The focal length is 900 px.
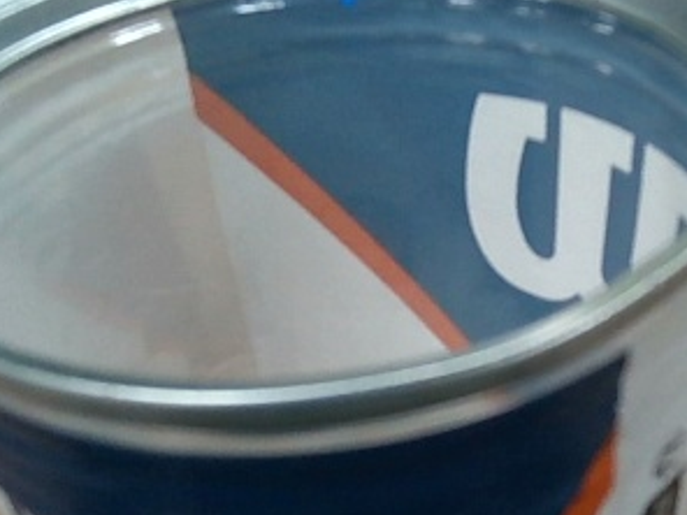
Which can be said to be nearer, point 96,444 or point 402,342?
point 96,444

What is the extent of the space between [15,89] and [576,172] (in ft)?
0.229

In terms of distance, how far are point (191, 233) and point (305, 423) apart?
8.0cm

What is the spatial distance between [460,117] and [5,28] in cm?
5.7

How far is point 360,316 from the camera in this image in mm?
143

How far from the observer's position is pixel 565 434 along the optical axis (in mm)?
65

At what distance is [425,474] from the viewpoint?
2.47 inches

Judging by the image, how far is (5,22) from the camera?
0.114 meters

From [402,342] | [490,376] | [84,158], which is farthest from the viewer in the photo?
[402,342]

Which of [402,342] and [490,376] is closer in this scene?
[490,376]

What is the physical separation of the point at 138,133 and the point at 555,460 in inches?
3.17

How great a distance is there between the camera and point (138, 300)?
134 mm

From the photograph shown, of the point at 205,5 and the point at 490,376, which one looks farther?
the point at 205,5

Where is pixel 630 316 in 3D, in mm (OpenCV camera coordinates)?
(21, 4, 63)

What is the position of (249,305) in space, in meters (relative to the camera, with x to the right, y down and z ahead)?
(-0.014, 0.008, 0.143)

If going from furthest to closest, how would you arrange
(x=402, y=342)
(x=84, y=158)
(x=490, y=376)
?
(x=402, y=342) → (x=84, y=158) → (x=490, y=376)

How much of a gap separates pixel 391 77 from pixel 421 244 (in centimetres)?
2.5

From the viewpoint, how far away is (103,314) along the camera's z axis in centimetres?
12.9

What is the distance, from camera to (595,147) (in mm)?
117

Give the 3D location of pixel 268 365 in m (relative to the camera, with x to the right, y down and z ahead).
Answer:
(-0.012, 0.017, 0.147)

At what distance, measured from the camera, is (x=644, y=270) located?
6.5cm

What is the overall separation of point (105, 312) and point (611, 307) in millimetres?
84

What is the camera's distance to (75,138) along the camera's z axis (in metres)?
0.121
